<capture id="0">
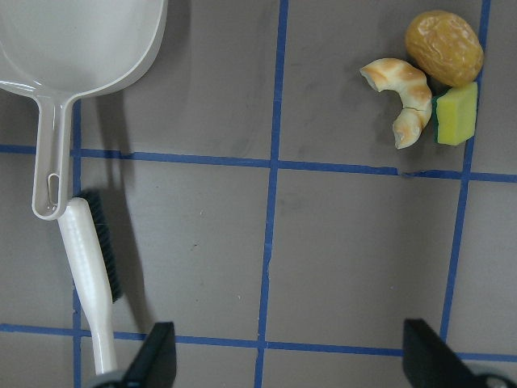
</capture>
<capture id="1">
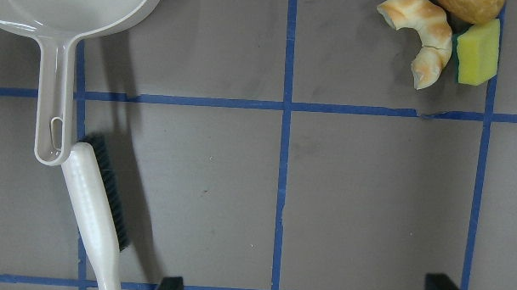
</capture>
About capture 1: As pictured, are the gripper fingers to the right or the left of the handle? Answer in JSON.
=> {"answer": "right"}
